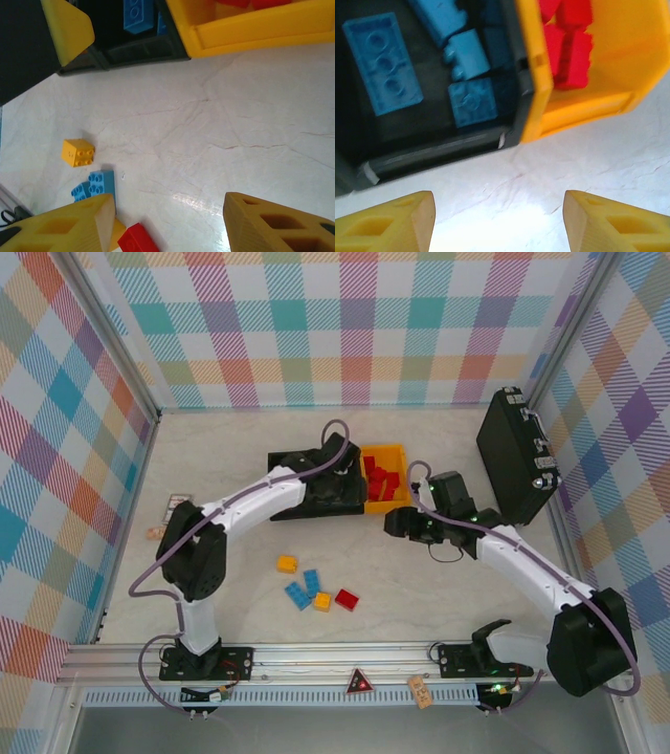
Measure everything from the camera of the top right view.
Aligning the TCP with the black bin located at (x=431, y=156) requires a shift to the left.
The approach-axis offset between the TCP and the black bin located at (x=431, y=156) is 0.057 m.
